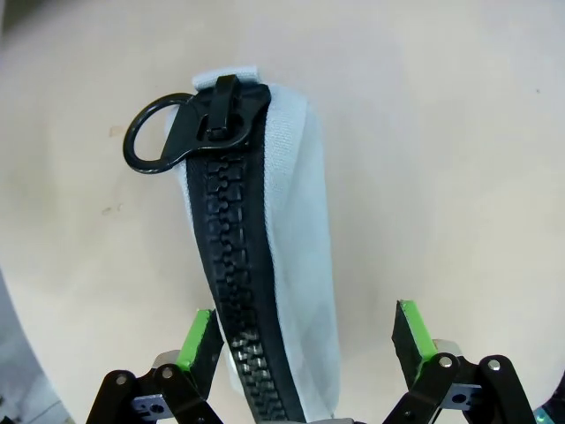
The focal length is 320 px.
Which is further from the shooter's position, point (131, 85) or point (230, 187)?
point (131, 85)

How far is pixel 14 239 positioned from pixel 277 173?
0.280 metres

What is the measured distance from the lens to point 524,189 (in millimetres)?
204

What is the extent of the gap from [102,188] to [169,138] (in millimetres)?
129

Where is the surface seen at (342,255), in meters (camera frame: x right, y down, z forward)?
(0.041, 0.027, 0.218)

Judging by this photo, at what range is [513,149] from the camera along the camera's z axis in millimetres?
198

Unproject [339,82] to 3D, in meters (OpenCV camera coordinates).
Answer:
(0.037, -0.088, 0.196)

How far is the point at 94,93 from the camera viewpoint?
0.201 metres

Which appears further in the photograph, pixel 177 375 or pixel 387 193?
pixel 387 193

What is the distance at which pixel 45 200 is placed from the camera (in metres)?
0.219

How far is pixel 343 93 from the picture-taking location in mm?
197

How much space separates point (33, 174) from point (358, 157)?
26.7 cm

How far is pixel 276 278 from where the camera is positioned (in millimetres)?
128

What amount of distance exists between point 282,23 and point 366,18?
0.192ft

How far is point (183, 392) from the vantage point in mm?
84

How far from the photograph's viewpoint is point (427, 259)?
8.56 inches

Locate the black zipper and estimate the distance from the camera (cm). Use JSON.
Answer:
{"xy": [231, 238], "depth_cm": 12.0}

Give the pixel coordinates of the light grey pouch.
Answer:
(297, 221)

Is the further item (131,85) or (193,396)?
(131,85)
